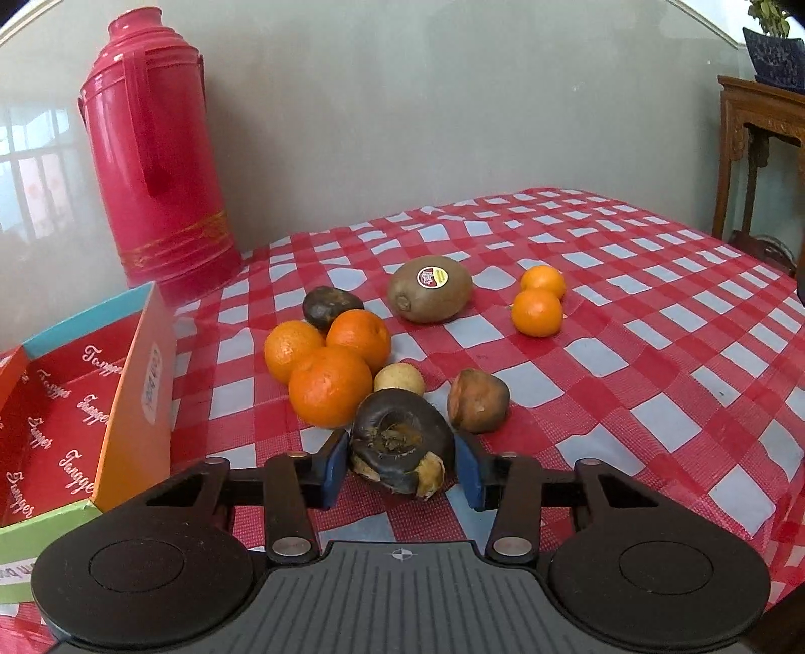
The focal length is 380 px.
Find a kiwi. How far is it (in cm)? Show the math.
Position in the image: (431, 287)
Edges: (388, 289), (472, 289)
Apparent size = 472 - 388 = 84 px
True size ≈ 5.7 cm
Depth = focal length * true size / apparent size = 380 * 5.7 / 84 = 25.8 cm
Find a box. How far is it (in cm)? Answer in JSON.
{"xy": [85, 391], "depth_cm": 23.4}
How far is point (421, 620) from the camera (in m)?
0.044
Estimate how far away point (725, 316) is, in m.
0.221
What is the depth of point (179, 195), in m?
0.310
